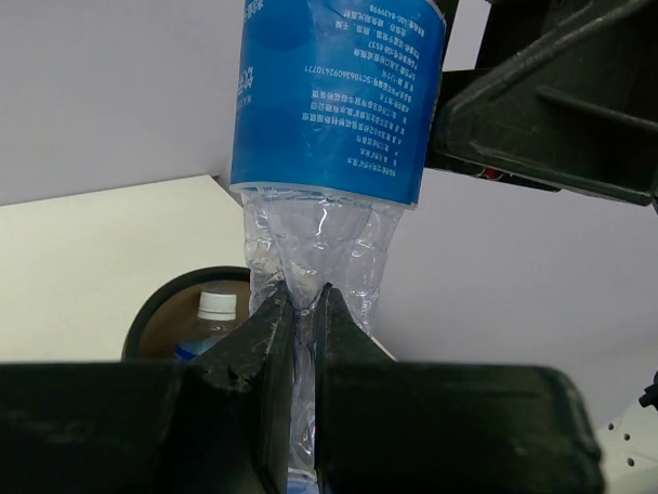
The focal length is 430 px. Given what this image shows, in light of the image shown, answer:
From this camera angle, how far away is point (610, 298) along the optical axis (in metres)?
0.660

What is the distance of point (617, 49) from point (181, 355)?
1.112 feet

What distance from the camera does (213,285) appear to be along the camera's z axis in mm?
360

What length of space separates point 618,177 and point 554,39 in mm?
53

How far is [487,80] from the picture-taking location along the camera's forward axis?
11.8 cm

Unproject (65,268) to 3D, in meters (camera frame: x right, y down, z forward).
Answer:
(-0.359, 0.029, 0.571)

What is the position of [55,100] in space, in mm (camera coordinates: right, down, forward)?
(-354, -190, 543)

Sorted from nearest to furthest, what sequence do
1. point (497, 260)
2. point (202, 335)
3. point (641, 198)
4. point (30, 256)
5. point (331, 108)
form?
point (331, 108) → point (641, 198) → point (202, 335) → point (30, 256) → point (497, 260)

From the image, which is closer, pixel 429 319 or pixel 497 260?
pixel 497 260

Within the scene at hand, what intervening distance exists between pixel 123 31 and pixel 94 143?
17.4cm

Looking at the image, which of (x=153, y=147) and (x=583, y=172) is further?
(x=153, y=147)

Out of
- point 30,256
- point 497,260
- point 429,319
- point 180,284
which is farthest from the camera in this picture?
point 429,319

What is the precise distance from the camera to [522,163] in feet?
0.403

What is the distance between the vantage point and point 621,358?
67.4cm

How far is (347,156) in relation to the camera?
0.121 m

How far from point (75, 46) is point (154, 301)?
1.318 ft

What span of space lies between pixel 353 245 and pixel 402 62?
0.057 m

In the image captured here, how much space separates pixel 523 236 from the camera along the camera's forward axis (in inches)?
27.61

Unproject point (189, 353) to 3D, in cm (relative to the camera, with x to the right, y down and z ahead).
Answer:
(-11.6, 8.9, 35.1)

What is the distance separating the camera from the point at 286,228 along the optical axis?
133 mm

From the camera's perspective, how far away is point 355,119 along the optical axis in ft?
0.394

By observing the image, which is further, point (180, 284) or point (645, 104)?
point (180, 284)

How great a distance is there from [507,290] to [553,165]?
65.5cm
